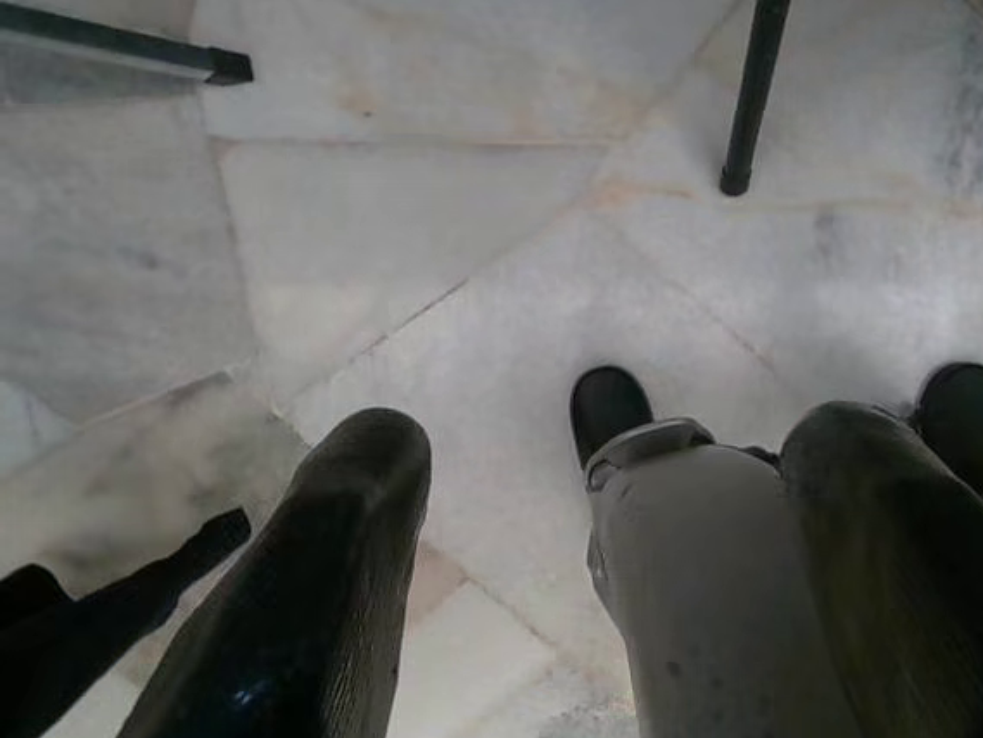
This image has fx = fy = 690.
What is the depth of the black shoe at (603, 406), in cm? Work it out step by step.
Real size: about 6.6 cm
Endpoints: (572, 428), (638, 383)
Size in pixels = sqrt((638 - 572)^2 + (428 - 383)^2) = 80 px
Depth = focal length * real size / size in pixels = 690 * 6.6 / 80 = 56.9 cm
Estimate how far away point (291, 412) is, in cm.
61.1
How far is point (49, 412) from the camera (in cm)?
62.2
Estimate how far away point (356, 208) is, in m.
0.579
